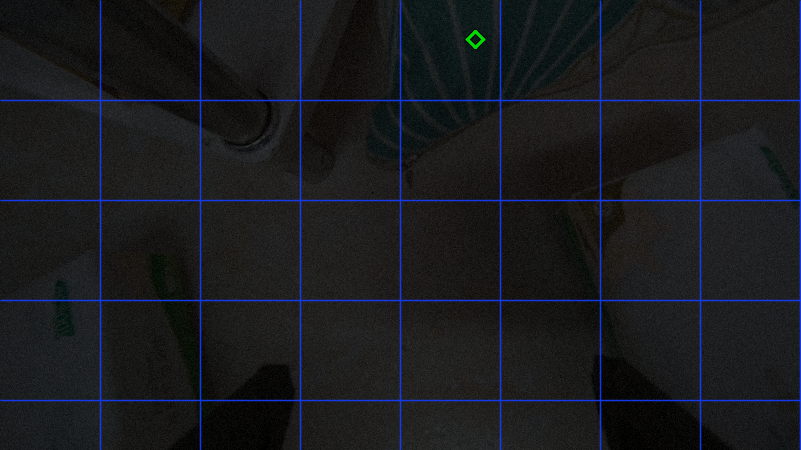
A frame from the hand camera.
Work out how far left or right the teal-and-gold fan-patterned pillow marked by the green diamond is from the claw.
right by 0.4 inches
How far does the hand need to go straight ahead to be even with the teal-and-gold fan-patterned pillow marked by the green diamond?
1.8 inches
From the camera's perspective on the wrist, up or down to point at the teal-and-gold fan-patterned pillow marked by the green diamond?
up
